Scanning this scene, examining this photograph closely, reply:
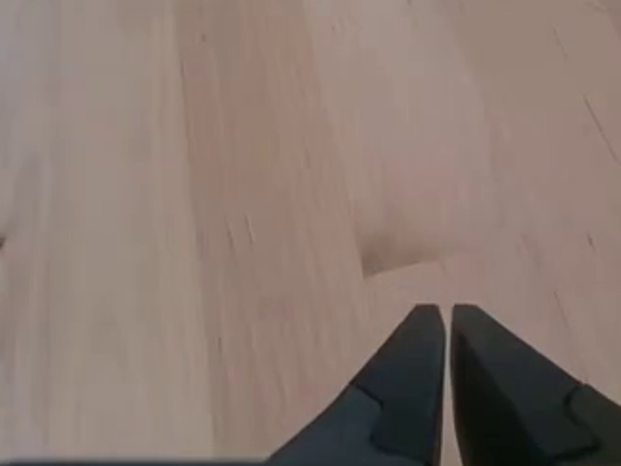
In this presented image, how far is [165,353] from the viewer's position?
17.8 centimetres

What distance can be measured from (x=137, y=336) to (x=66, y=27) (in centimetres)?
13.8

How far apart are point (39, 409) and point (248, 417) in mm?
61

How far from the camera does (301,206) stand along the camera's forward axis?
188 millimetres

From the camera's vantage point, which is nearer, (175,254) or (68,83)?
(175,254)

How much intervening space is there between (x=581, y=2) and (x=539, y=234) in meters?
0.087

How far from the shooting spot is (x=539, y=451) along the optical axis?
0.204 ft

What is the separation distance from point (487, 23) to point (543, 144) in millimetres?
52

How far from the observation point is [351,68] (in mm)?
208

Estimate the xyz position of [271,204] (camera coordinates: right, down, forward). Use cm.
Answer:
(-1.1, -0.9, 19.2)

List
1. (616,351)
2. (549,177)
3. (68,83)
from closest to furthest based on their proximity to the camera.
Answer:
(616,351) < (549,177) < (68,83)

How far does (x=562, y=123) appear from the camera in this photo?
0.580 feet

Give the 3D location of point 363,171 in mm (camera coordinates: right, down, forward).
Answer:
(16, -18, 188)

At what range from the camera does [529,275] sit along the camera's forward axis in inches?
6.25

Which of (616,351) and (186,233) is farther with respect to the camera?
(186,233)

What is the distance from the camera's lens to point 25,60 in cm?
25.3

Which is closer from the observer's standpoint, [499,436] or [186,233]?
[499,436]

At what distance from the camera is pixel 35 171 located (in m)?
0.224

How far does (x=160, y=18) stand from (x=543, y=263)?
0.558 feet

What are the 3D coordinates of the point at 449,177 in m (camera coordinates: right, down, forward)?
(0.041, -0.016, 0.179)

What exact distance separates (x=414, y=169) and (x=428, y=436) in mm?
129

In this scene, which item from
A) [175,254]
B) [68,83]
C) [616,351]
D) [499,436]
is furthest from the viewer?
[68,83]

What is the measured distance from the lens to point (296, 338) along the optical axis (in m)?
0.170
